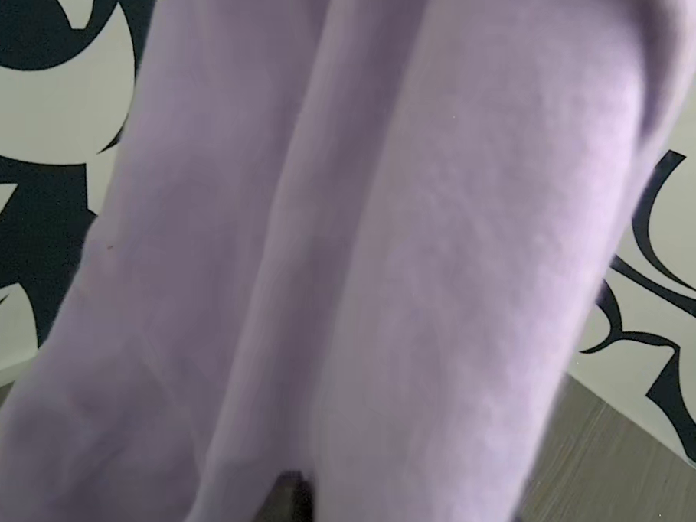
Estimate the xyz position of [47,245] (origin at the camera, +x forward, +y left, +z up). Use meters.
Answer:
(0.530, 0.298, 0.018)

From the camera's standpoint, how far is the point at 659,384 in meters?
0.691

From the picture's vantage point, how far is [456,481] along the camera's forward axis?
0.065 m

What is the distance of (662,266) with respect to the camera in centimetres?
64.5

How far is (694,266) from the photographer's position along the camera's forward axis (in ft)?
2.037

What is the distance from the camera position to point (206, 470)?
103mm

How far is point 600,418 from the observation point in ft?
2.129

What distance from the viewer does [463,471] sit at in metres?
0.065

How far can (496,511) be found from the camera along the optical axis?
66mm

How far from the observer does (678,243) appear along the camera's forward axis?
625 millimetres

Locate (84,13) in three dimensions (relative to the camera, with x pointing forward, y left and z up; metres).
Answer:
(0.438, 0.226, 0.201)
